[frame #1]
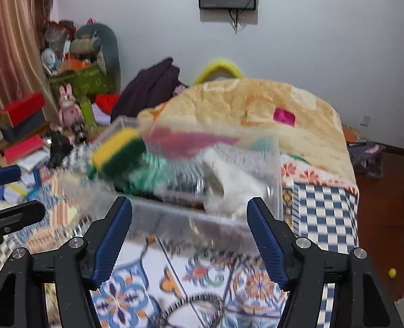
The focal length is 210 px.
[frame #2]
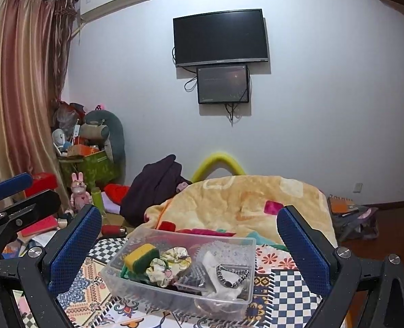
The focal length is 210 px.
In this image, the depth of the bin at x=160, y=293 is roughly 283 mm.
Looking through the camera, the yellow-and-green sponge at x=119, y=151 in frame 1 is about 222 mm away.
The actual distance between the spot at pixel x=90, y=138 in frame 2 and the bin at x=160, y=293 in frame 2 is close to 1815 mm.
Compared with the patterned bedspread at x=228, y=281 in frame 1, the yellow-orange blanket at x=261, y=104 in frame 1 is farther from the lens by 540 mm.
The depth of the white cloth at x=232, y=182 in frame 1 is 203 mm.
